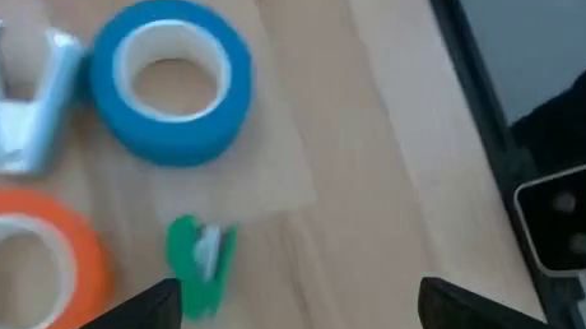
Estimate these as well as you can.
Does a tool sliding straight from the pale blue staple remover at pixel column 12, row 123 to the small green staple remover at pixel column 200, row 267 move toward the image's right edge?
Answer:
yes
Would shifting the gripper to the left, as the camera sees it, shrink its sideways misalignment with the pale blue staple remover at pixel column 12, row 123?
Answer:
yes
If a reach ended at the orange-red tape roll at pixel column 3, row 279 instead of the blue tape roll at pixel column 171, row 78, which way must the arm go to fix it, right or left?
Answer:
right
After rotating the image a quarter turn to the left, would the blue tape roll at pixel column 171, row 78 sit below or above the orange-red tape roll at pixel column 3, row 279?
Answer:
above
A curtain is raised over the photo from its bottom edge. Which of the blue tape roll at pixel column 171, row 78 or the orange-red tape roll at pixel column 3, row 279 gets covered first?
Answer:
the orange-red tape roll
